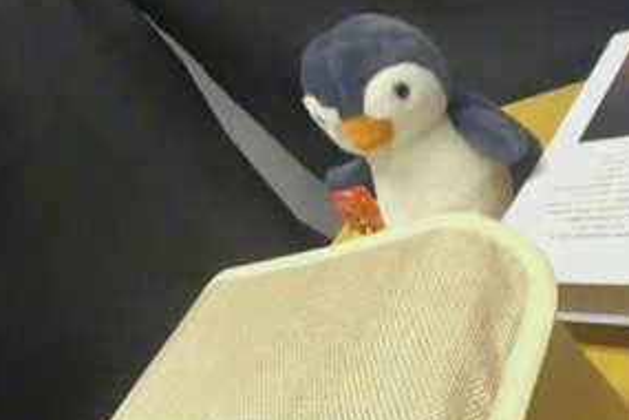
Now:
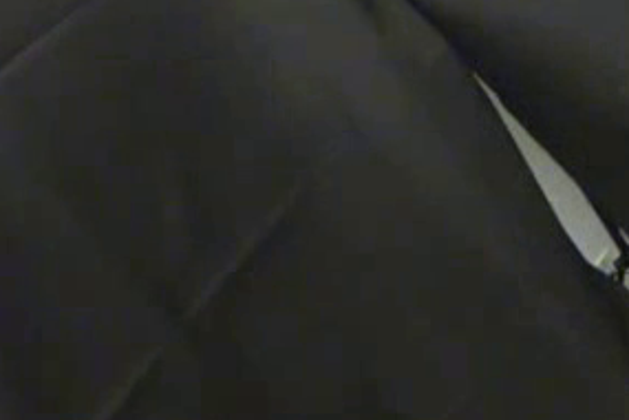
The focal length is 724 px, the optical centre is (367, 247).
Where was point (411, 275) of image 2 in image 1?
[105, 223]
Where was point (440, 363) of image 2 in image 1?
[135, 304]
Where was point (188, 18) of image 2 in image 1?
out of view
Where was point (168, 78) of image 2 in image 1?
out of view
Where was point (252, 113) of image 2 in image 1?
out of view
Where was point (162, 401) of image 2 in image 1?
out of view
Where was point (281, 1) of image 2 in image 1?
out of view
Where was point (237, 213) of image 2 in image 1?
out of view
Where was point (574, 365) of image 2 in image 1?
hidden
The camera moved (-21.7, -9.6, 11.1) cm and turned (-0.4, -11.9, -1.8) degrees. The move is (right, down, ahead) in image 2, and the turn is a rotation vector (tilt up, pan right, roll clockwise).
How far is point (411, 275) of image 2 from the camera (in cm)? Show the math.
Same point in image 1: (105, 223)
Lens distortion: too large to triangulate
Depth by eye ≈ 93.0 cm
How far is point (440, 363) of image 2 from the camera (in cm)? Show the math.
Same point in image 1: (135, 304)
Lens distortion: too large to triangulate
Depth by eye ≈ 93.9 cm
